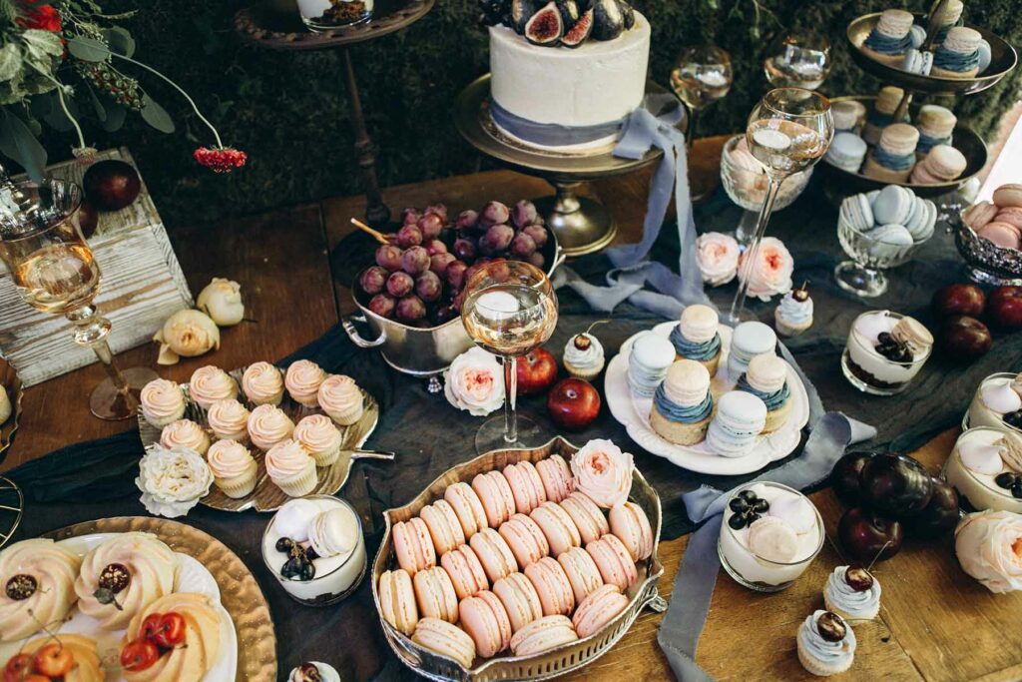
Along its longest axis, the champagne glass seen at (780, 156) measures 25.0 centimeters.
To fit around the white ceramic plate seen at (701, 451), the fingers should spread 20.1 centimeters.
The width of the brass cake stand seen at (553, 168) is 24.6 centimeters.
